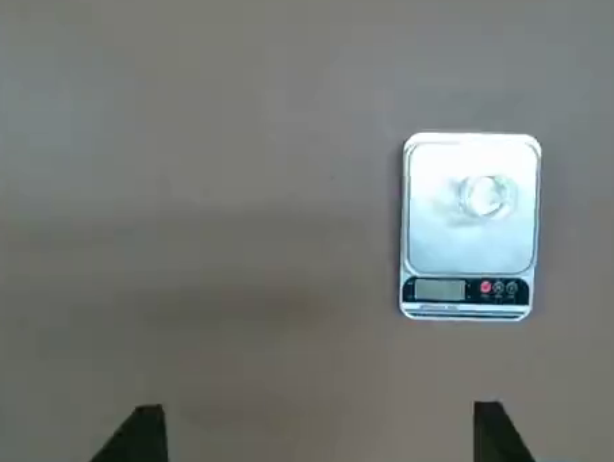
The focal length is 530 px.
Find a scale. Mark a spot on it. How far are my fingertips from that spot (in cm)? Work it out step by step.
Where the fingertips would meet: pixel (324, 405), depth ≈ 15.6 cm
Scale: pixel (469, 184), depth ≈ 55.1 cm
Forward = object depth - fingertip depth = 55.1 - 15.6 = 39.5 cm
Right of the fingertips ≈ 13.1 cm
Down from the fingertips ≈ -9.3 cm
Total distance = √(forward² + right² + down²) = √(39.5² + 13.1² + (-9.3)²) = 42.6 cm
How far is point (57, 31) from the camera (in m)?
0.571
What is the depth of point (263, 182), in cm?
58.5
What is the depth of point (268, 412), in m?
0.617
